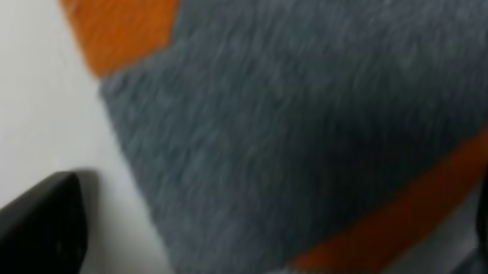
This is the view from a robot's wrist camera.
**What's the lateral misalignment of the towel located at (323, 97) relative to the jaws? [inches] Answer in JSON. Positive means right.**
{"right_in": 0.4}

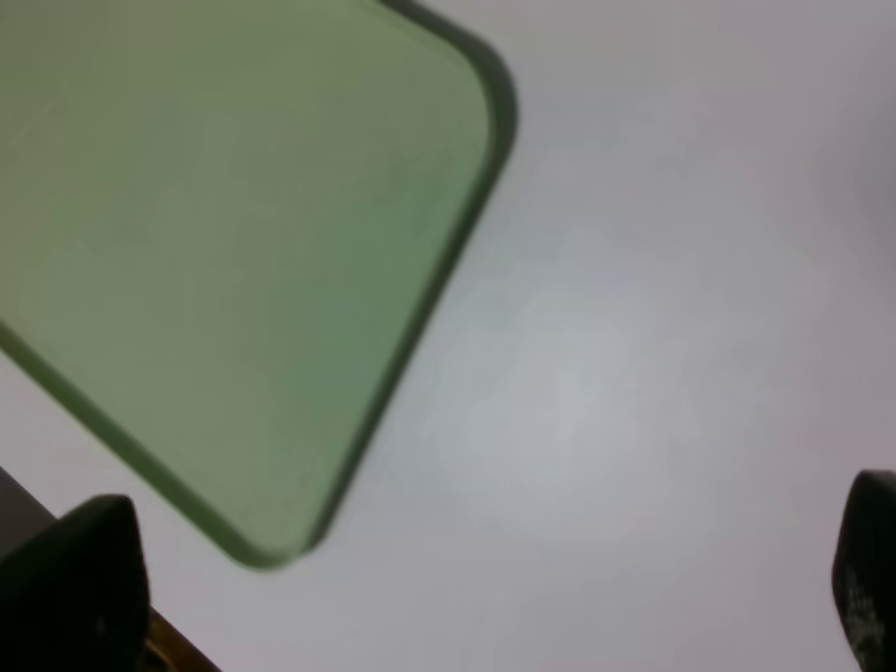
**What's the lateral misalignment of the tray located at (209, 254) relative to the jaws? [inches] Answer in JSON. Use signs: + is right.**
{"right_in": -4.8}

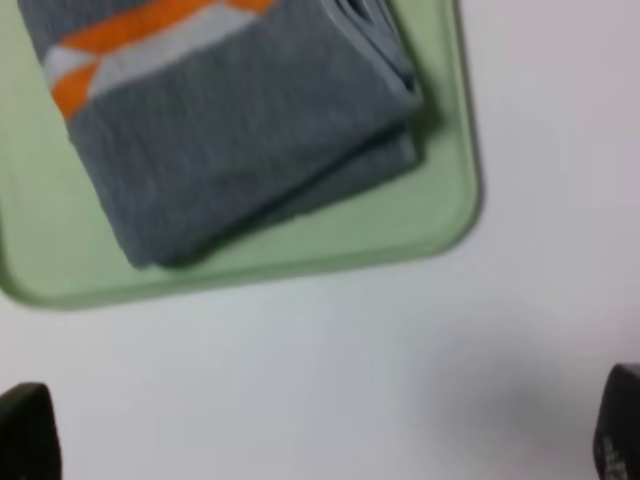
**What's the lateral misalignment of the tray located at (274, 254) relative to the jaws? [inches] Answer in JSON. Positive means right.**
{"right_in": -0.6}

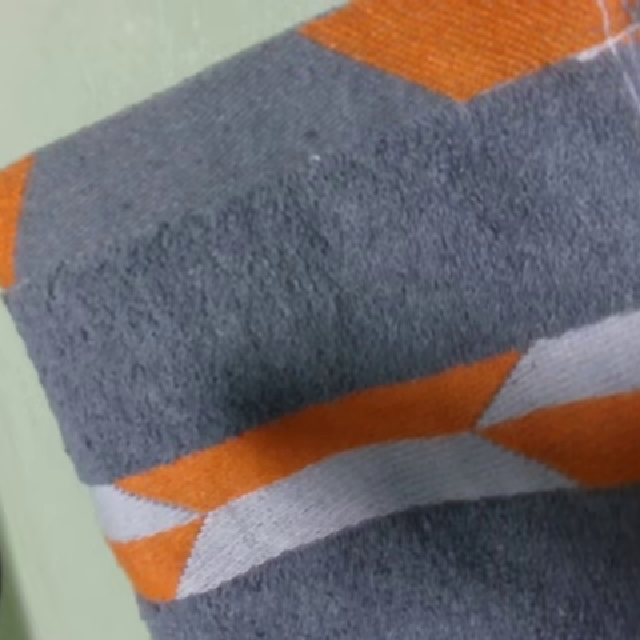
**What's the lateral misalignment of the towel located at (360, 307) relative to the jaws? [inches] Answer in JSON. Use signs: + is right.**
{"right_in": 0.5}

